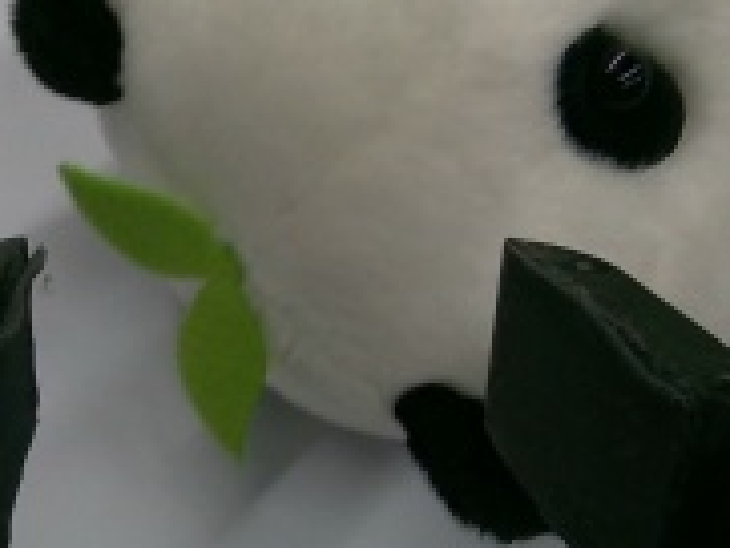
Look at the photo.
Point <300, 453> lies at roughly 19.1 cm from the camera.
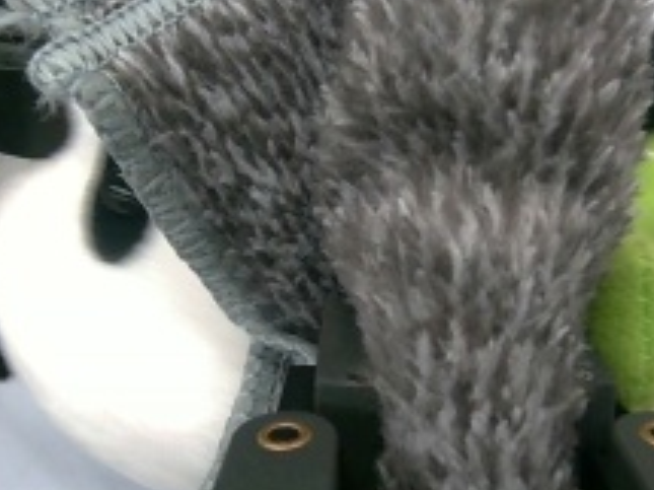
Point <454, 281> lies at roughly 7.5 cm from the camera.
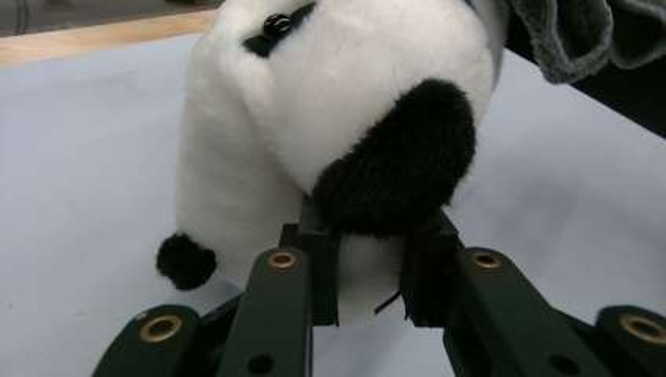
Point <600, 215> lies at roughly 28.6 cm from the camera.
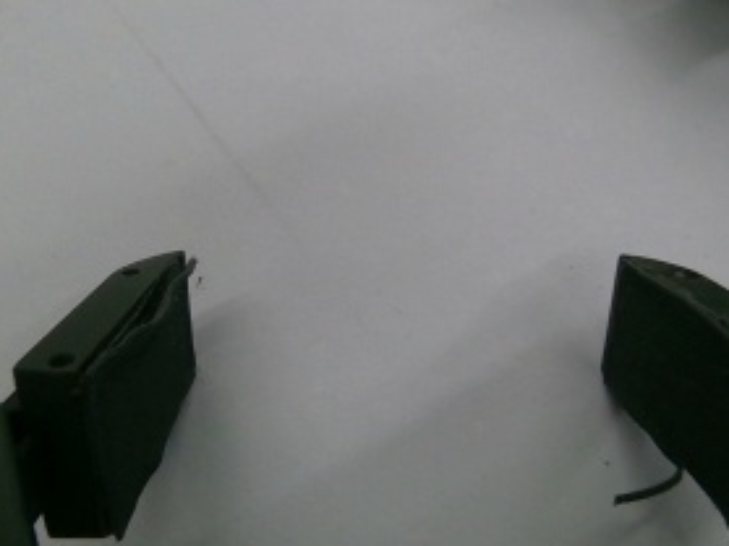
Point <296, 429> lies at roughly 11.2 cm from the camera.
